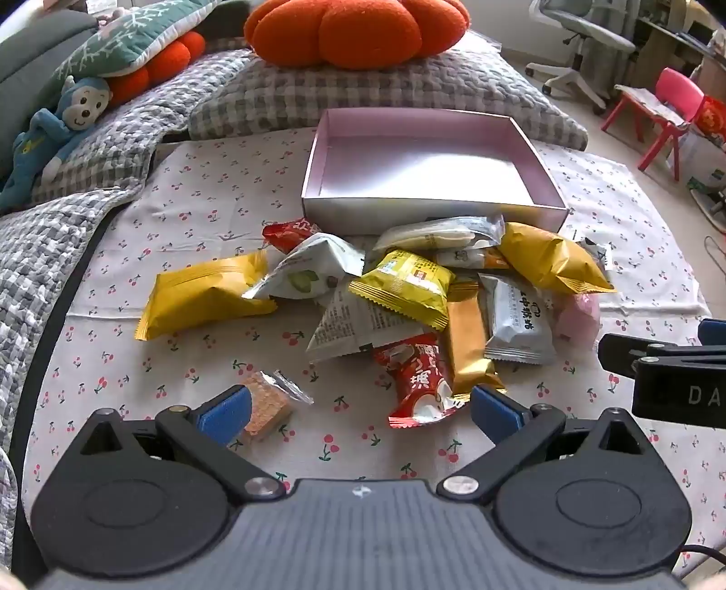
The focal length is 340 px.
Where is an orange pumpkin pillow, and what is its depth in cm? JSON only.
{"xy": [291, 33], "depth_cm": 34.8}
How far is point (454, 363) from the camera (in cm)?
22.8
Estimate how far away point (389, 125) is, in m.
0.40
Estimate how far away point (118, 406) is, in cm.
23.0
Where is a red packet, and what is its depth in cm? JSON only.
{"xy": [288, 234], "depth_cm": 27.9}
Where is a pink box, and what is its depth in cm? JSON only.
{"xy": [381, 166], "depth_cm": 37.3}
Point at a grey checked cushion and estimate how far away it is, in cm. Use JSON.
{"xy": [268, 97], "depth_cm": 40.5}
